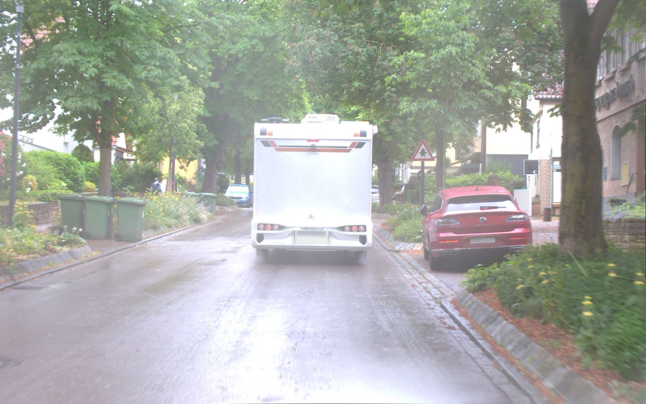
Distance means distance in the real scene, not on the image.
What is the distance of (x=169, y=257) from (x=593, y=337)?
15135 millimetres

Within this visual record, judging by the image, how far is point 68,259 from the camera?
66.9 ft

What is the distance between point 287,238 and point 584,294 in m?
11.4

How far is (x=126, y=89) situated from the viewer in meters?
30.6

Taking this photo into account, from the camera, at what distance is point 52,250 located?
68.6ft

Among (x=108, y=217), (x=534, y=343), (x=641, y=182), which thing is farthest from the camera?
(x=641, y=182)

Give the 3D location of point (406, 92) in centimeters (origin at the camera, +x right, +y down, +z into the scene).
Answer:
(239, -290, 3208)

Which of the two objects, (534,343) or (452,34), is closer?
(534,343)

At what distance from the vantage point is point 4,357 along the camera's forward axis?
394 inches

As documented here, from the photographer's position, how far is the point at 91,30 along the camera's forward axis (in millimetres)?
29138

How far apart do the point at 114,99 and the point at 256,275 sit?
33.8ft

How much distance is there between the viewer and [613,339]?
833 centimetres

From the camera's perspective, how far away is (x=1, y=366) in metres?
9.58

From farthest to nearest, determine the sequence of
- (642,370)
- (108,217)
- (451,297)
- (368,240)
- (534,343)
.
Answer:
1. (108,217)
2. (368,240)
3. (451,297)
4. (534,343)
5. (642,370)

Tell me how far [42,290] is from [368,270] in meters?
6.36

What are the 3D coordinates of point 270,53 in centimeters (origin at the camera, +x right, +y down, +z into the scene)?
(-248, -703, 5659)

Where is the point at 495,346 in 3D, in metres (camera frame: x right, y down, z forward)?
(1.67, 1.41, 11.00)

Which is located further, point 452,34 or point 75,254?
point 452,34

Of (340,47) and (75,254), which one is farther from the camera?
(340,47)

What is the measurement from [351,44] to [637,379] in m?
27.2

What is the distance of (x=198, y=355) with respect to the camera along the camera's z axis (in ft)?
33.7

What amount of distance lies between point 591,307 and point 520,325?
2.06 metres

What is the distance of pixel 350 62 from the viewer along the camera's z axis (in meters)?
31.2
